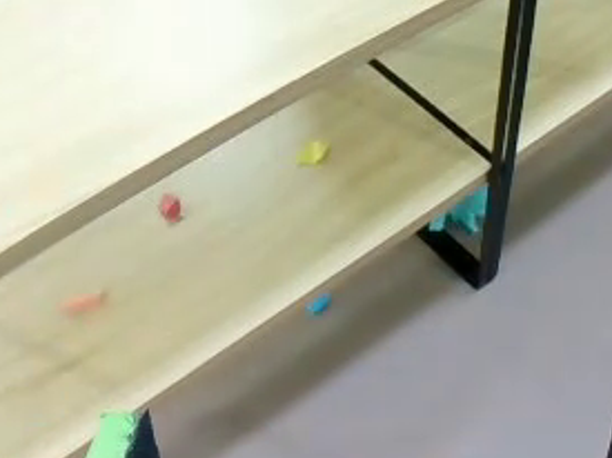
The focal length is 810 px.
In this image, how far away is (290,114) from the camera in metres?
0.620

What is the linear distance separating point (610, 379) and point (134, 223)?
40.1 centimetres

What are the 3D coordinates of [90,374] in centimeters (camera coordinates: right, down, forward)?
(-13.9, 9.3, 50.2)

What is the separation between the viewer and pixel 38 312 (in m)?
0.534

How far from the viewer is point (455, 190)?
563 millimetres

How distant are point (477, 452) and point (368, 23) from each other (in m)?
0.362

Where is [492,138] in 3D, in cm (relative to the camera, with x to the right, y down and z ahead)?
(13.9, -6.7, 58.8)

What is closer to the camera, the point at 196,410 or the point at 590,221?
the point at 196,410

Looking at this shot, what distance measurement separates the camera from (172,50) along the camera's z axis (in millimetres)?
407

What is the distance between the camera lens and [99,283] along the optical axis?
542 mm

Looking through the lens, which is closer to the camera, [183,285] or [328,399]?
[183,285]

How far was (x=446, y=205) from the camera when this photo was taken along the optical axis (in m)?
0.564

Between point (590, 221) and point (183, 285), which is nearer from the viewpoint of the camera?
point (183, 285)

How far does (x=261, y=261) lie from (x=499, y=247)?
22.0cm

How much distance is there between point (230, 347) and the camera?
1.672 feet

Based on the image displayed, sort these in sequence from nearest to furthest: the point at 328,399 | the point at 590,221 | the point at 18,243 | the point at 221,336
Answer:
1. the point at 18,243
2. the point at 221,336
3. the point at 328,399
4. the point at 590,221

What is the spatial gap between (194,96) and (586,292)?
44.0 centimetres

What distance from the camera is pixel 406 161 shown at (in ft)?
1.915

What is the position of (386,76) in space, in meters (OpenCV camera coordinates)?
(0.063, -0.122, 0.639)

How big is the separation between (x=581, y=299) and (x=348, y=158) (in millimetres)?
256

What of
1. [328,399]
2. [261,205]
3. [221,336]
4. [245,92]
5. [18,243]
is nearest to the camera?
[18,243]

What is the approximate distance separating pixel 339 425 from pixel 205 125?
34.1 centimetres

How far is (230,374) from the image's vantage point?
0.670m
